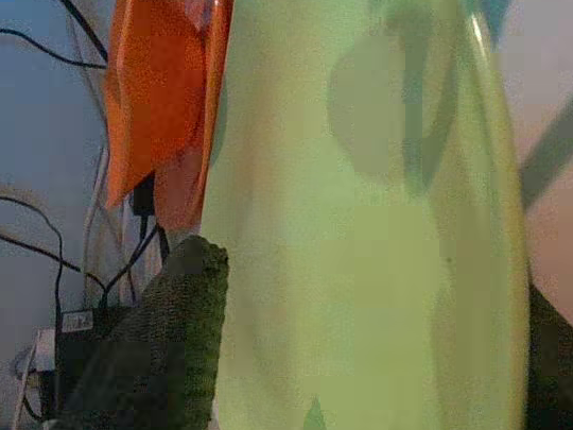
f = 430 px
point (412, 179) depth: 10.3 centimeters
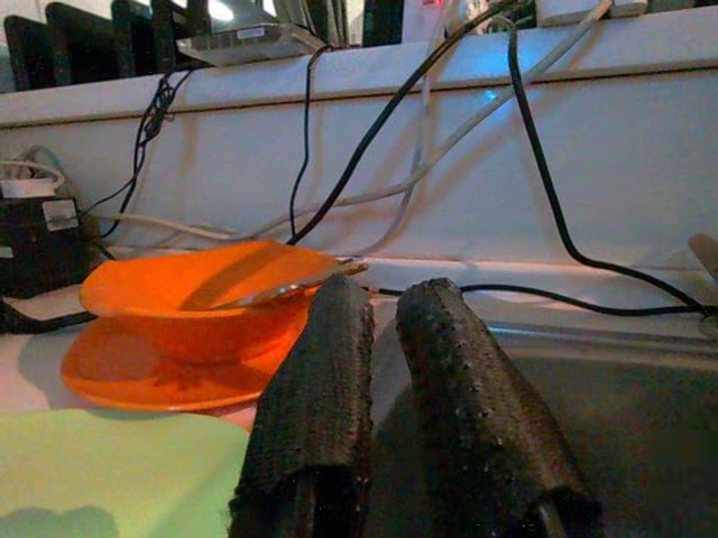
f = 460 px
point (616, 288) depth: 37.8 centimeters
